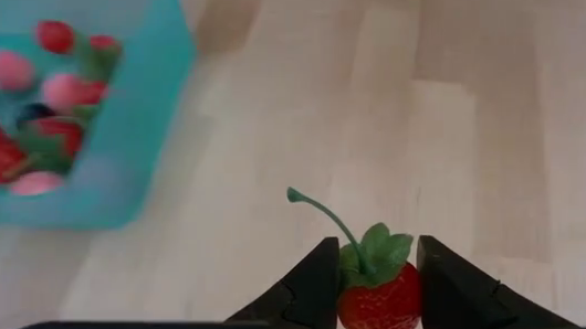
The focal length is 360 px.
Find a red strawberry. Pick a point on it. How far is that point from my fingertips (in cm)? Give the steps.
Where the fingertips would meet: at (374, 257), depth ≈ 11.0 cm
Red strawberry: at (54, 31), depth ≈ 28.4 cm
Forward = object depth - fingertip depth = 28.4 - 11.0 = 17.4 cm
Right of the fingertips ≈ -24.0 cm
Down from the fingertips ≈ -15.0 cm
Distance = √(forward² + right² + down²) = √(17.4² + (-24.0)² + (-15.0)²) = 33.2 cm
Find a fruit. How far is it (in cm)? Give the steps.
Location: (8, 65)
Edge pixels: (9, 51), (9, 91)
Size in the image = 91 - 51 = 40 px
True size ≈ 2.9 cm
Depth = focal length × true size / size in the image = 360 × 2.9 / 40 = 26.1 cm
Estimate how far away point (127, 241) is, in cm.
22.0
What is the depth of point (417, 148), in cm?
24.8
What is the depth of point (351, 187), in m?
0.236
